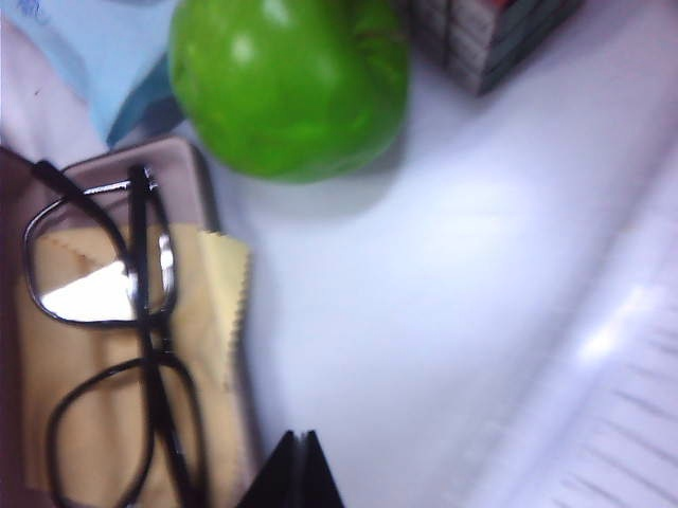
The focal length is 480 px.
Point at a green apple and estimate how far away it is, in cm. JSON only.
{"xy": [292, 78], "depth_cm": 13.0}
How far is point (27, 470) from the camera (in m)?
0.18
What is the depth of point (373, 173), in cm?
19.5
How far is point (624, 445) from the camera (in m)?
0.15
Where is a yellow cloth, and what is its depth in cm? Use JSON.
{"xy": [218, 308], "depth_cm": 18.6}
